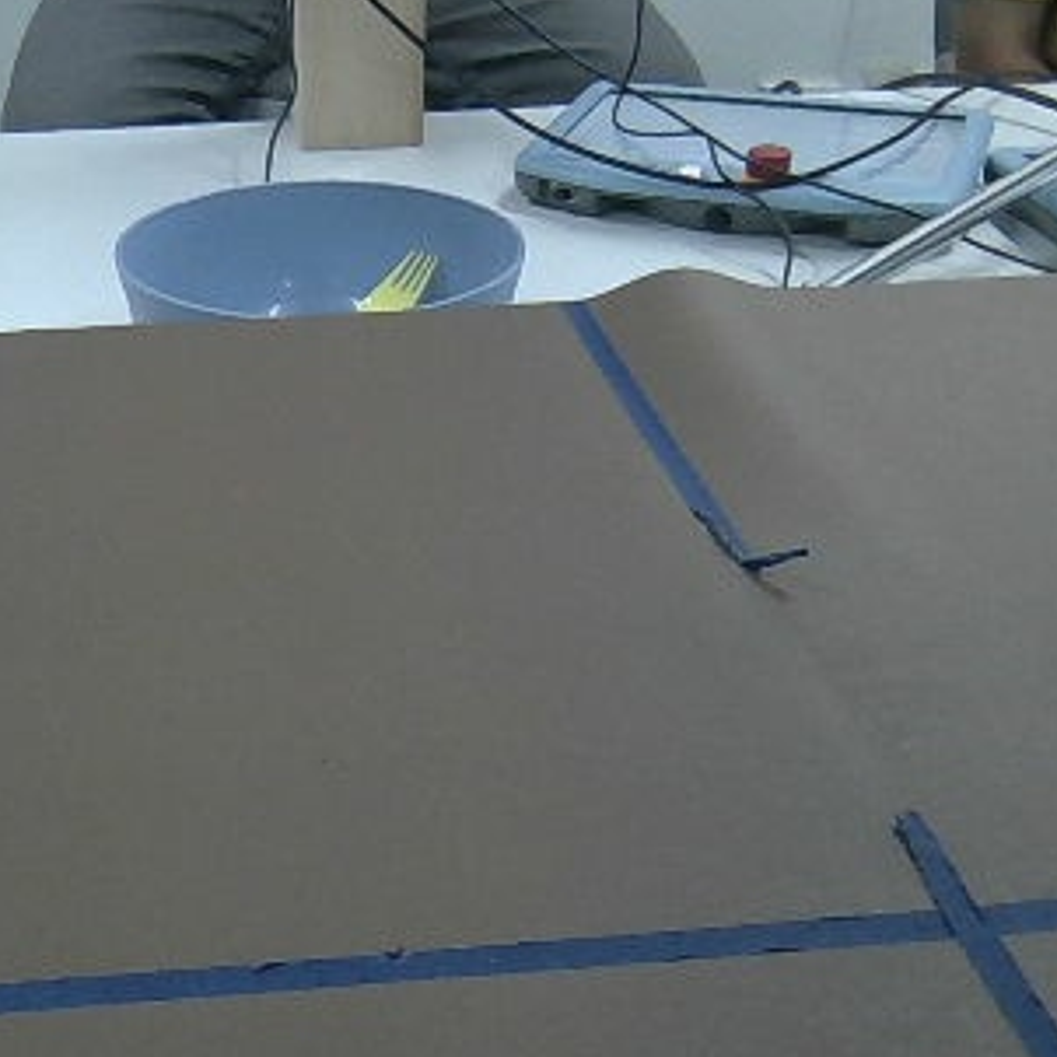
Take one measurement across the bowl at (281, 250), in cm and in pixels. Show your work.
True size: about 19.4 cm
Edges: (116, 256), (519, 241)
Size in pixels = sqrt((519 - 116)^2 + (256 - 241)^2) = 403 px
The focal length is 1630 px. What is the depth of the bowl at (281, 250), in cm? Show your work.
Distance from the camera = focal length * true size / size in pixels = 1630 * 19.4 / 403 = 78.5 cm
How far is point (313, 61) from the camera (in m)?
1.18
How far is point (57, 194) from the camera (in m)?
1.14
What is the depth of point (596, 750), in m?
0.44
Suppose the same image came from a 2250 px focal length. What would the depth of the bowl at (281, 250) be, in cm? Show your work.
Distance from the camera = focal length * true size / size in pixels = 2250 * 19.4 / 403 = 108.3 cm
